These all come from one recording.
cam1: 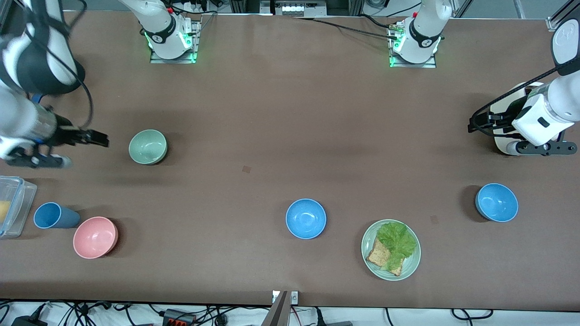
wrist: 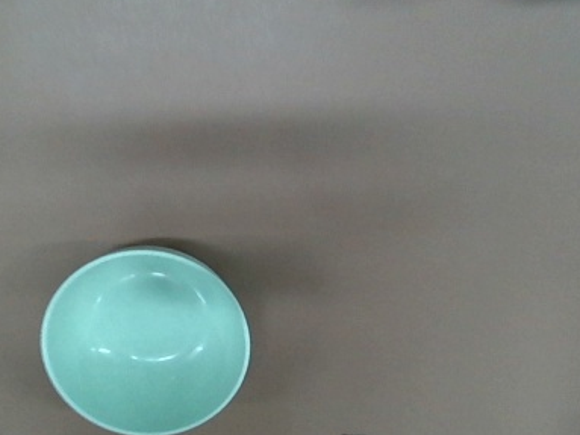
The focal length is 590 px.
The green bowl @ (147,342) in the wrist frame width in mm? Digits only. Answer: 135
